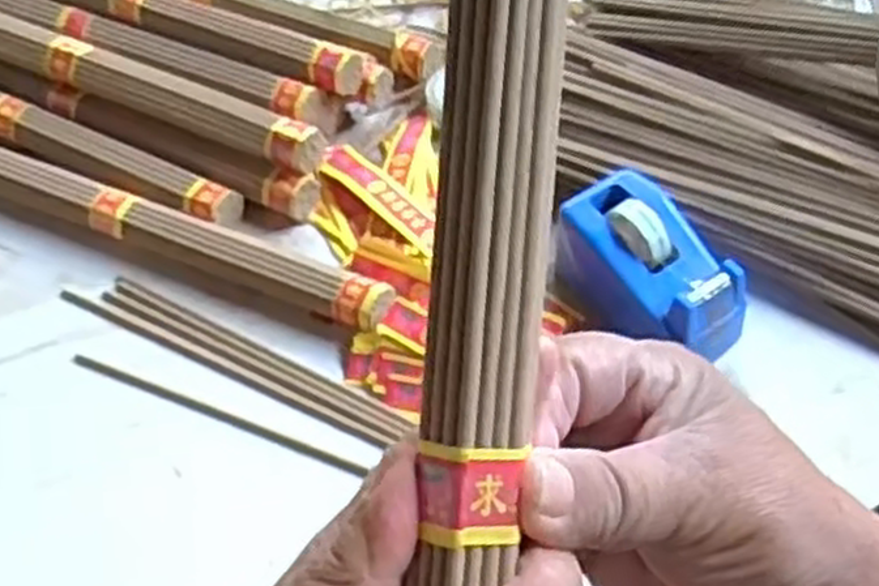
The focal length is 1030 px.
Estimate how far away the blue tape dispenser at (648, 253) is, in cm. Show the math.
Endpoints: (566, 198), (723, 355)
Real size ≈ 11.4 cm
Size in the image = √((723 − 566)² + (355 − 198)²) = 222 px
Distance = focal length × real size ÷ size in the image = 1030 × 11.4 ÷ 222 = 52.9 cm
